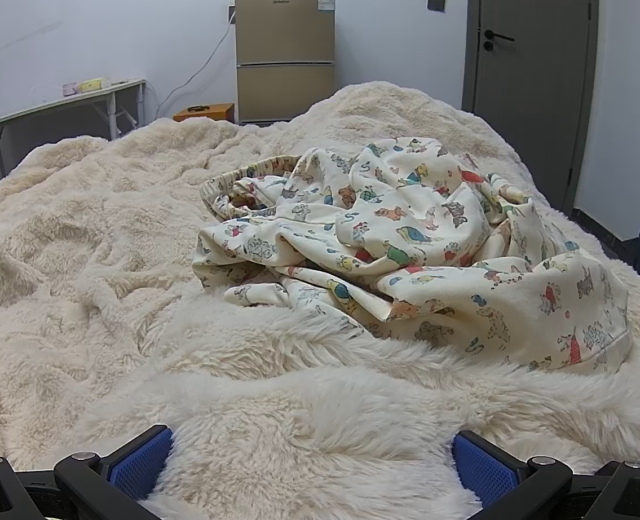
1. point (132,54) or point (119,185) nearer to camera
Point (119,185).
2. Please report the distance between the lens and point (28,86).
Approximately 5.9 ft.
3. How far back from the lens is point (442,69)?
Its depth is about 5.8 ft.
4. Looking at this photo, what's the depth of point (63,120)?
The camera is 5.9 ft from point (63,120).
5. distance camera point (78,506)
That's 0.2 ft.
